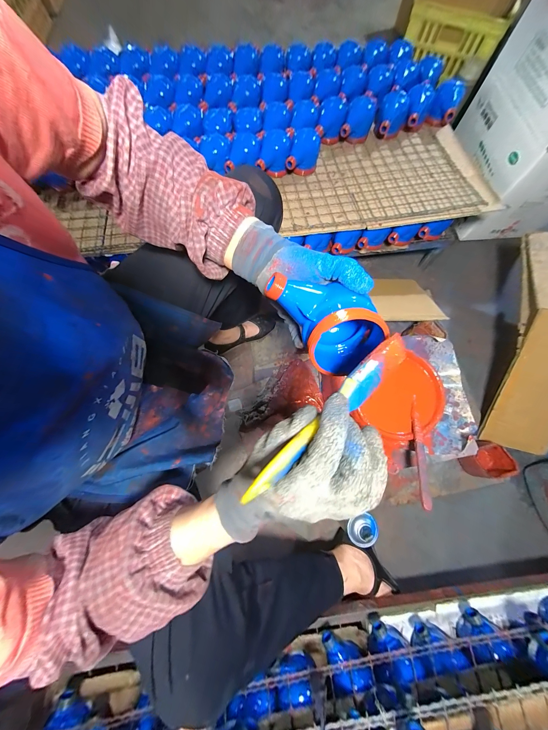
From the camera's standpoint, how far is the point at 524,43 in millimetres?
643

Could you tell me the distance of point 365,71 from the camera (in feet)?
2.410

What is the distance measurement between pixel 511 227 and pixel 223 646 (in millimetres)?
1376

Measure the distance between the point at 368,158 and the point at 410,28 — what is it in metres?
0.722

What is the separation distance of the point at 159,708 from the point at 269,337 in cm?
70.2

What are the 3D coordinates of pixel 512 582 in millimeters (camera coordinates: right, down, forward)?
(508, 464, 501)

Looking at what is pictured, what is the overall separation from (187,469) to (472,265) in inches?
47.14

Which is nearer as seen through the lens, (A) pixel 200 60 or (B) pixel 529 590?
(B) pixel 529 590

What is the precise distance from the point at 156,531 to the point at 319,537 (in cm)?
54.3

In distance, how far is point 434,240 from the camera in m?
0.745

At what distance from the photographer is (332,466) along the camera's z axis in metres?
0.150

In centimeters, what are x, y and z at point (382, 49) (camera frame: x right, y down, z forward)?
(34.8, -101.0, 75.2)

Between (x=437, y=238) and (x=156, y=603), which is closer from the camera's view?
(x=156, y=603)

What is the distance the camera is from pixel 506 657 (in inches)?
16.23

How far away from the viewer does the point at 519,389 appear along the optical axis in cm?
61.7

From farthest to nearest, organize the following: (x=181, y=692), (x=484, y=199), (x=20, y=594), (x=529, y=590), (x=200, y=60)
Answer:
(x=200, y=60)
(x=484, y=199)
(x=529, y=590)
(x=181, y=692)
(x=20, y=594)

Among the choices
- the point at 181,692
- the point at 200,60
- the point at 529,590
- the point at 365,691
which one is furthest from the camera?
the point at 200,60

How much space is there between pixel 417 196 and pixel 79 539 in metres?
0.972

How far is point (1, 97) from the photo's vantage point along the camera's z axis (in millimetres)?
152

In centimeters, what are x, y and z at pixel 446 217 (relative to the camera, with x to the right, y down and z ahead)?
(46.5, -39.7, 63.1)

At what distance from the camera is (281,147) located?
626 millimetres

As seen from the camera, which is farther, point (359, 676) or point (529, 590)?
point (529, 590)

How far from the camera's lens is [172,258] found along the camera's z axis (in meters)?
0.375
